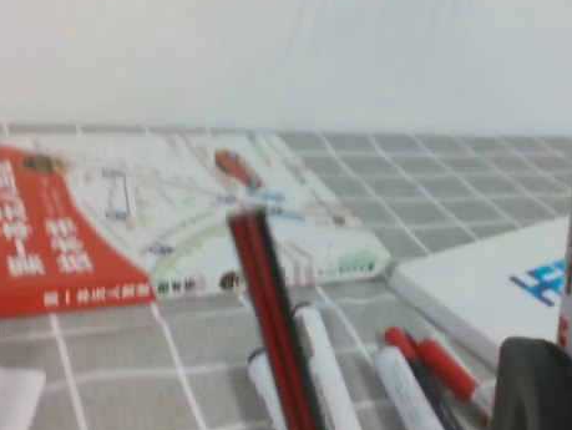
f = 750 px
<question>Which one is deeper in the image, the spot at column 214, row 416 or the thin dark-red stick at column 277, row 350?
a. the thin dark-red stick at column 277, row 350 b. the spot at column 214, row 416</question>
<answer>b.</answer>
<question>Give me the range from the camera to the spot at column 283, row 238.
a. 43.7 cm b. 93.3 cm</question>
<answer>a.</answer>
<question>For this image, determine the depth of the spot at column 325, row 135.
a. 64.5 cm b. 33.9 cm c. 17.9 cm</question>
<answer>a.</answer>
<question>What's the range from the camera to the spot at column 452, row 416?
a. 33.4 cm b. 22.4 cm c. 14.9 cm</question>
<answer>a.</answer>
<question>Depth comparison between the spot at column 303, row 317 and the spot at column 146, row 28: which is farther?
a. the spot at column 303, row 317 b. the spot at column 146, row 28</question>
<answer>b.</answer>
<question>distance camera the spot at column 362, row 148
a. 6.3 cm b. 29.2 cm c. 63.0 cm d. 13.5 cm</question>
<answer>c.</answer>
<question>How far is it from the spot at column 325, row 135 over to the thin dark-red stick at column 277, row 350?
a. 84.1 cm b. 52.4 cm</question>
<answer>b.</answer>
